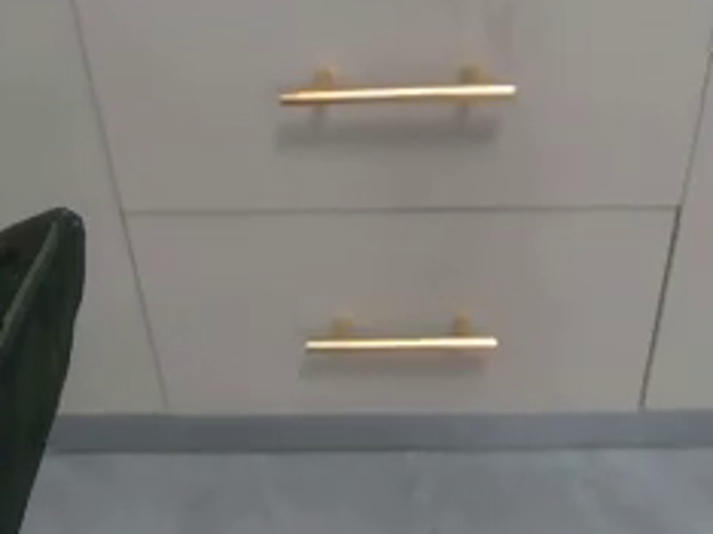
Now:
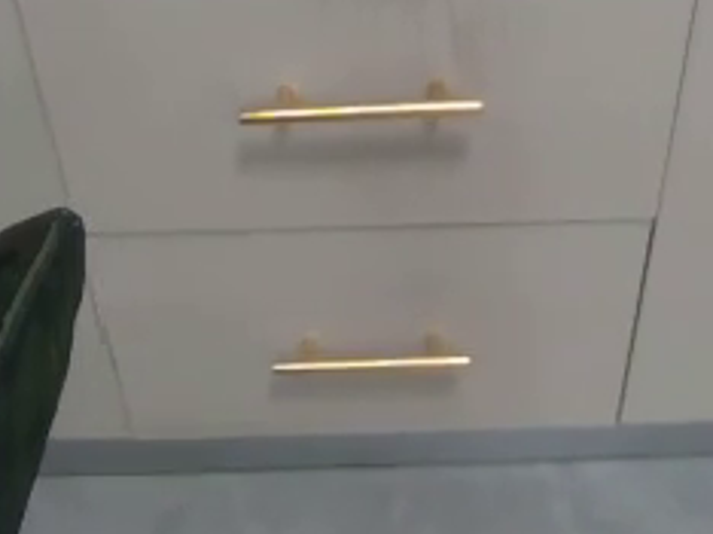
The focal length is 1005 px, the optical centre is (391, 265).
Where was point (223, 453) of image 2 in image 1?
[254, 434]
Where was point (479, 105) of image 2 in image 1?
[512, 89]
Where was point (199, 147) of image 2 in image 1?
[240, 129]
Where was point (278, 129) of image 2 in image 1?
[316, 111]
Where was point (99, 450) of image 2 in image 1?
[134, 425]
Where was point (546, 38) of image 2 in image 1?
[578, 26]
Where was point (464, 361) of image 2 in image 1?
[492, 343]
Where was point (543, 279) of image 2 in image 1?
[570, 264]
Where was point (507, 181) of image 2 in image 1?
[537, 166]
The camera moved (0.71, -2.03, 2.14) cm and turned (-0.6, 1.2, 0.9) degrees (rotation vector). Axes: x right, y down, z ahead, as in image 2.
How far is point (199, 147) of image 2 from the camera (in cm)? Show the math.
Same point in image 1: (240, 129)
Lens distortion: small
Corrected for the turn = (240, 129) rotated by (0.6, -1.2, -0.9) degrees = (216, 120)
Disparity in y = 120 - 147 = -27 px
Pixels from centre = 120 - 265 = -145 px
Depth = (focal length × move down - pixels from centre × move ahead) / disparity = (1005 × (-2.03) - (-145) × 2.14) / (-27) = (-2040.15 - (-310.3)) / (-27) = -1729.85 / (-27) = 64.1 cm
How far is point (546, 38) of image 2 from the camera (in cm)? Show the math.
Same point in image 1: (578, 26)
Lens distortion: small
Corrected for the turn = (578, 26) rotated by (0.6, -1.2, -0.9) degrees = (553, 13)
Disparity in y = 13 - 38 = -25 px
Pixels from centre = 13 - 265 = -252 px
Depth = (focal length × move down - pixels from centre × move ahead) / disparity = (1005 × (-2.03) - (-252) × 2.14) / (-25) = (-2040.15 - (-539.28)) / (-25) = -1500.87 / (-25) = 60.0 cm
